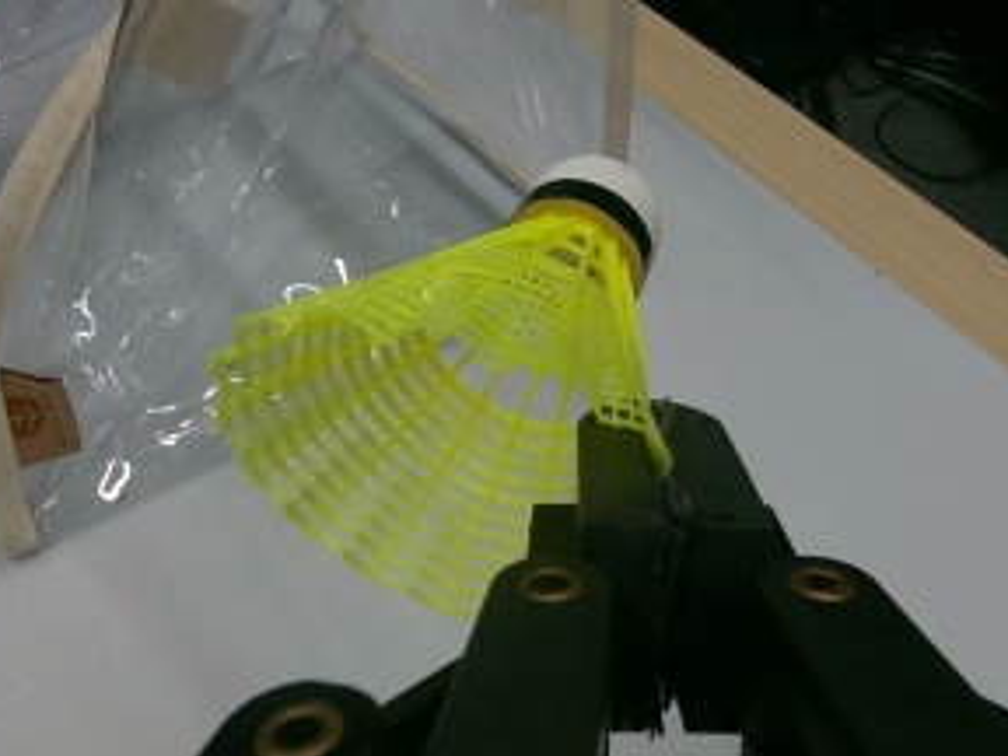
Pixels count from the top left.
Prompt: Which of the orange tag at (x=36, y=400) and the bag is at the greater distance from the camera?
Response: the bag

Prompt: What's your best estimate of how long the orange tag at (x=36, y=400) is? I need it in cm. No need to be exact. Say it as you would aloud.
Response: three centimetres

